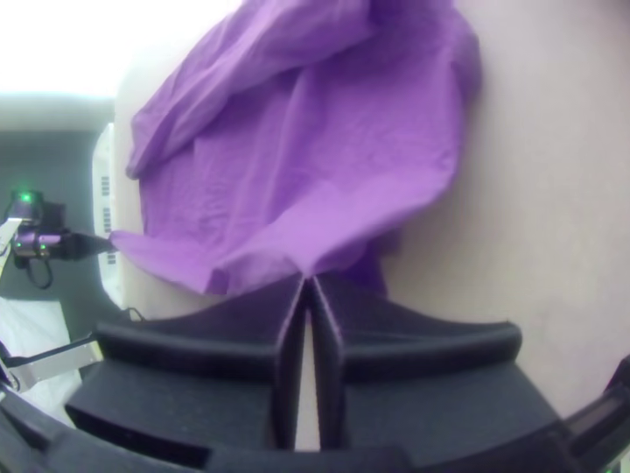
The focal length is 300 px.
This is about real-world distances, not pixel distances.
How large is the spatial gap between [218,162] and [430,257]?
7.95 inches

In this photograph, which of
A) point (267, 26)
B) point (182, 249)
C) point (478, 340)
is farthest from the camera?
point (182, 249)

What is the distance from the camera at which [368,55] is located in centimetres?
17.3

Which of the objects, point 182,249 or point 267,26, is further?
point 182,249

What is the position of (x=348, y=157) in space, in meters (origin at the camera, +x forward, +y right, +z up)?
(0.191, 0.022, 0.052)

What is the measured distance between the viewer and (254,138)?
9.42 inches

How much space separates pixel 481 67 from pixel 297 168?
0.14 metres

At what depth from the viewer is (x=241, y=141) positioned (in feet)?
0.82

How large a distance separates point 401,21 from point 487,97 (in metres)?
0.07

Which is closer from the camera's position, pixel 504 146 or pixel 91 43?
pixel 504 146

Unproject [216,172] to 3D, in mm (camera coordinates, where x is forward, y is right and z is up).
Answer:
(268, -93, 59)

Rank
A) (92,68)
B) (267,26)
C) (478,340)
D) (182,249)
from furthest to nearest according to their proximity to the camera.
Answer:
(92,68)
(182,249)
(267,26)
(478,340)

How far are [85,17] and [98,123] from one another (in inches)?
38.32

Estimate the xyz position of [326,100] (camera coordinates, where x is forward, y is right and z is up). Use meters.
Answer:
(0.200, 0.009, 0.097)

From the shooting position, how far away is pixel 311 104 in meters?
0.20

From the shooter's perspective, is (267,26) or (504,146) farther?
(267,26)

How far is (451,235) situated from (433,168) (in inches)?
1.68

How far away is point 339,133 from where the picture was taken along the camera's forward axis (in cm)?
19.7

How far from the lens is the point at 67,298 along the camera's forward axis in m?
1.06

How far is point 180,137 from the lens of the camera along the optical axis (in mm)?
314

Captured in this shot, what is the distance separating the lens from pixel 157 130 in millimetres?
341

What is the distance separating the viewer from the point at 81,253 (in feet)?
1.29

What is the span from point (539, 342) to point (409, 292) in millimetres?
94
